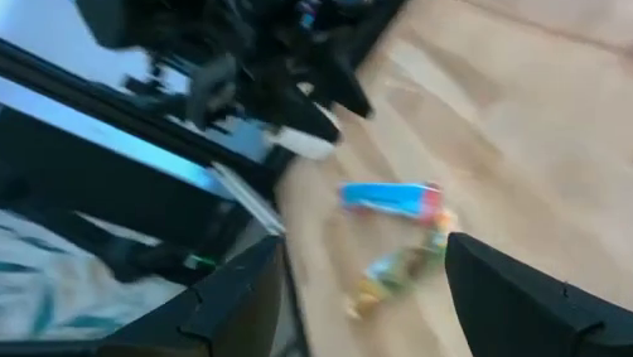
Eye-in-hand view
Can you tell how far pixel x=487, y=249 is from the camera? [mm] 93
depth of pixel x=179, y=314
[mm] 65
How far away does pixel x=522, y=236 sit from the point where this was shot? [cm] 28.1
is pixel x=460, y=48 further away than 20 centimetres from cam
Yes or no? yes
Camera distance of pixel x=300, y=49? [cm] 34.3
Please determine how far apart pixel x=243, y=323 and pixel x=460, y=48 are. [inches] 16.7
